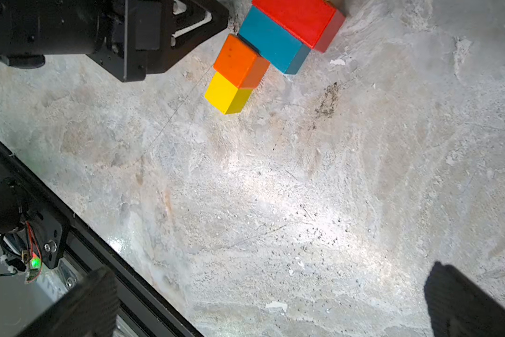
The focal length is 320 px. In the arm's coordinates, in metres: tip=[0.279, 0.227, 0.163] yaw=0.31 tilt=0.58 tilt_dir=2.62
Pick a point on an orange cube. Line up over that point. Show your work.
Orange cube: at (239, 59)
Spot straight below the gripper: (353, 191)
Error right in the image ≈ -0.082 m
Error up in the image ≈ 0.092 m
Image right, in the arm's axes = (cos(yaw), sin(yaw)) = (cos(0.31), sin(0.31)) = (0.952, 0.305)
Image up, in the arm's axes = (-sin(yaw), cos(yaw)) = (-0.305, 0.952)
Move = error right × image right + error up × image up = -0.082 × (0.952, 0.305) + 0.092 × (-0.305, 0.952) = (-0.106, 0.063) m
Target = tip + move = (0.279, 0.227) + (-0.106, 0.063) = (0.173, 0.290) m
Length of the move = √((-0.106)² + 0.063²) = 0.123 m
Lined up before the move (within 0.02 m)? 0.123 ≥ 0.02, so no
